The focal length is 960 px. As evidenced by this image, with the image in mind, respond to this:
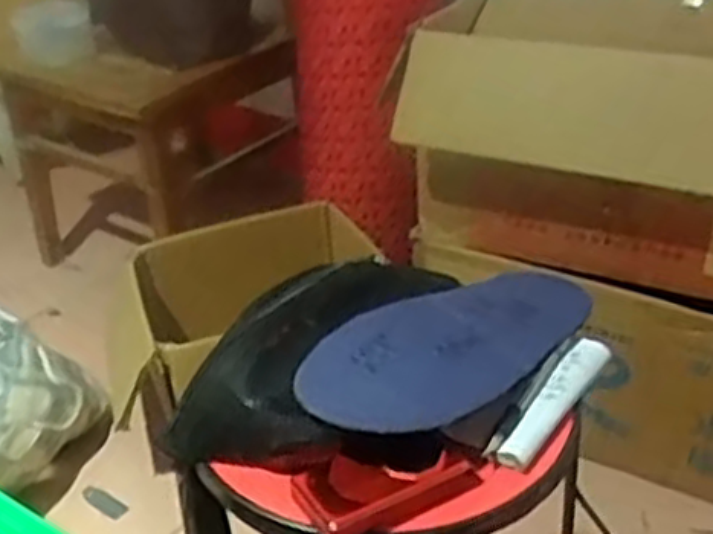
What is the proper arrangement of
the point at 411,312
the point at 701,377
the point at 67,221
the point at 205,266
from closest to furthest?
the point at 411,312 → the point at 701,377 → the point at 205,266 → the point at 67,221

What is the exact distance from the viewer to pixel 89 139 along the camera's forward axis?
1.75 meters

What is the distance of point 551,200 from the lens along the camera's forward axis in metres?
1.15

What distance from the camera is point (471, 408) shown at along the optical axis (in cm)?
63.5

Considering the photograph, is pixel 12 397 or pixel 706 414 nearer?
pixel 706 414

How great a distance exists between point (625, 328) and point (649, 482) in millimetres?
223

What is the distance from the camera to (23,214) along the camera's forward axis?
6.472 ft

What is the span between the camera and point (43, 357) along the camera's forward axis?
1.35 metres

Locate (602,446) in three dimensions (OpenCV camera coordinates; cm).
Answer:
(33.0, 24.1, 130.6)

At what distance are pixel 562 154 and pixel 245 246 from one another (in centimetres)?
51.1

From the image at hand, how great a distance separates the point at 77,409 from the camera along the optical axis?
4.446 feet

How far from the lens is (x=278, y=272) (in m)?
1.58

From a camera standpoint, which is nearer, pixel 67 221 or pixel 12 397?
pixel 12 397

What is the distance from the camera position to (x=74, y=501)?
4.358 feet

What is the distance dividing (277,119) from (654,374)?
113.2 centimetres

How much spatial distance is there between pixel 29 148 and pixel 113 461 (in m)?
0.68

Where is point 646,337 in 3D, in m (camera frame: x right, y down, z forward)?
(0.350, 0.086, 1.178)

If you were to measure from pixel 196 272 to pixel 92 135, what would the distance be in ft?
1.26

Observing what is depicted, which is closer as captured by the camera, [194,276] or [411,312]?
[411,312]

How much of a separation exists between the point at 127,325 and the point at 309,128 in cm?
47.8

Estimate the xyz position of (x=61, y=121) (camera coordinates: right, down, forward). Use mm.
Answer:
(-526, -260, 1704)

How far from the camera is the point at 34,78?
1637 millimetres

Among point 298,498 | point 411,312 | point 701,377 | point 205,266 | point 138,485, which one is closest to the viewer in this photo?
point 298,498
